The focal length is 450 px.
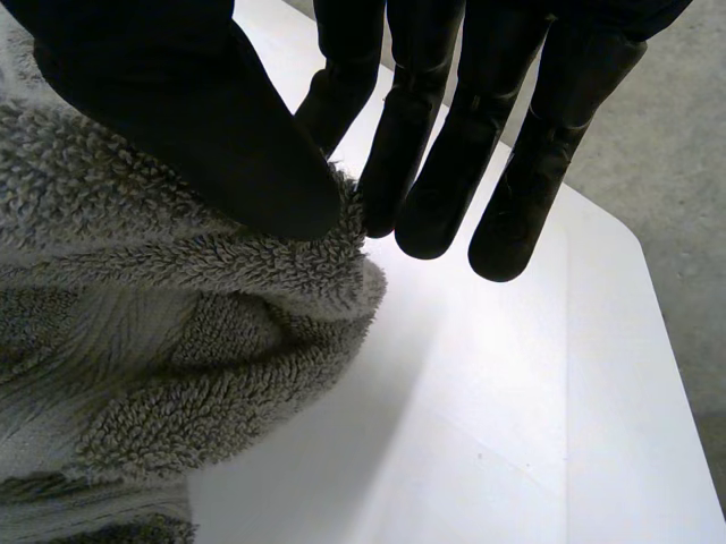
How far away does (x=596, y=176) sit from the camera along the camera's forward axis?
0.66 meters

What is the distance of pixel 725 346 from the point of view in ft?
2.35

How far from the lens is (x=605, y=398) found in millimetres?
328

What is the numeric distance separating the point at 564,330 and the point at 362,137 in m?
0.27

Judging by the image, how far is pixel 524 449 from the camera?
10.10 inches

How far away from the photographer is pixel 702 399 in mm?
774

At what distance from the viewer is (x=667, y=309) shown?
71.9 cm

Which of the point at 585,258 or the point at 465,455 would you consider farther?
the point at 585,258

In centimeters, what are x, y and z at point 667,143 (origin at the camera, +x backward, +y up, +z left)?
(-60.9, 17.2, -42.5)

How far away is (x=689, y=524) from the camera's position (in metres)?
0.28

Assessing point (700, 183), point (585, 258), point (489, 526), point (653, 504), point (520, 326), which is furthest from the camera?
point (700, 183)

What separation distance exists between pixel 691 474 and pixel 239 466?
1.057 ft

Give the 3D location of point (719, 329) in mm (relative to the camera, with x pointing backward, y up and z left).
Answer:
(-705, -97, -575)

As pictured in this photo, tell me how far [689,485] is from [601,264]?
0.850ft

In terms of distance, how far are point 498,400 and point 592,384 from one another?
0.354ft

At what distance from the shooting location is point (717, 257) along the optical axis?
2.148ft

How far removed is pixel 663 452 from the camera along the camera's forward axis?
315mm

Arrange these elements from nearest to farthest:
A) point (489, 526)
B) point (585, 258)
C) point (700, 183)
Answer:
point (489, 526), point (585, 258), point (700, 183)

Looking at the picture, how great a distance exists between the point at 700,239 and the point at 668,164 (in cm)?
12.8

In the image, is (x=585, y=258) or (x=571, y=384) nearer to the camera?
(x=571, y=384)

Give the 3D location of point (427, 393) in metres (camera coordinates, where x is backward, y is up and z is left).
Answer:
(-0.250, -0.070, -0.038)

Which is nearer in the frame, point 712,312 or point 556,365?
point 556,365

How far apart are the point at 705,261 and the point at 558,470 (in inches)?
23.09
